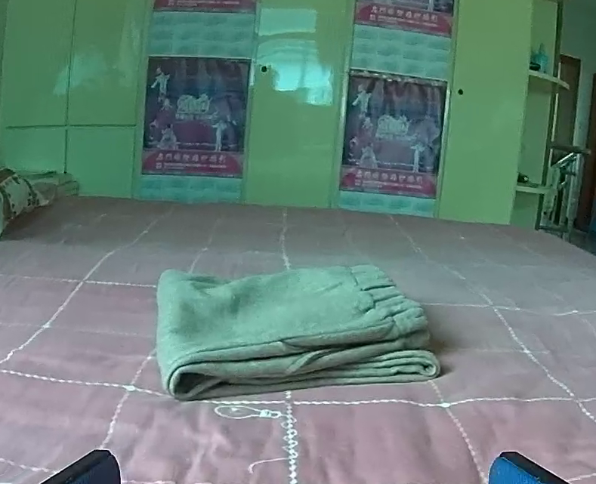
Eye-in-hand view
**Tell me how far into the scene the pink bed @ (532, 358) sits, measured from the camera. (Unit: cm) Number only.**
63.8

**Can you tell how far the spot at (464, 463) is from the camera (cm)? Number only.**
40.3

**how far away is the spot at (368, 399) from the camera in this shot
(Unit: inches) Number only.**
20.1

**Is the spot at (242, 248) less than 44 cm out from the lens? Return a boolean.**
False

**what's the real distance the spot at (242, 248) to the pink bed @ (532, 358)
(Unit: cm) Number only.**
59.4

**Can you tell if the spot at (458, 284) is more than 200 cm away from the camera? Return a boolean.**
False

